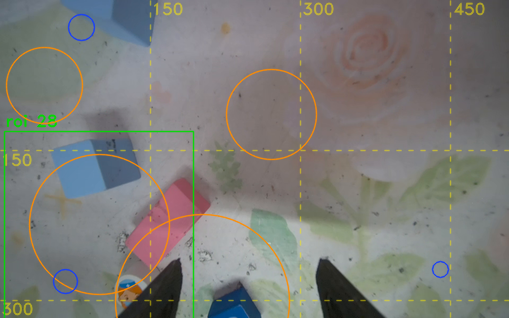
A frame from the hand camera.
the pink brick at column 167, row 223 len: 2.5 inches
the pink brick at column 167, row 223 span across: 1.1 inches
